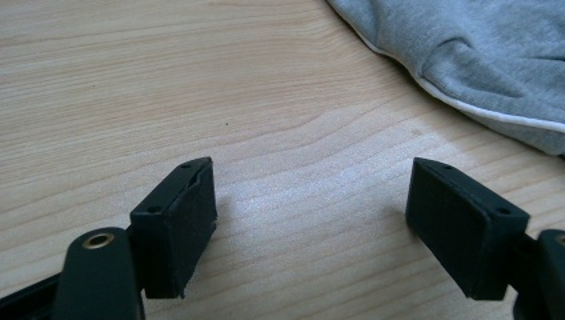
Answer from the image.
From the camera's point of view, which is nearer: point <327, 143> or point <367, 278>?
Answer:
point <367, 278>
Which has more distance from the camera: point <297, 304> or point <156, 155>?
Answer:
point <156, 155>
What's the depth of point <152, 176> in this frame, in metres?
Answer:
0.114
From where this photo was taken, how far away is point <313, 256>, in metres?
Answer:
0.098
What's the depth to point <8, 219>, in metres?
Answer:
0.106
Measure point <152, 176> to point <297, 304>, straight line. (in metres)
Answer:
0.072
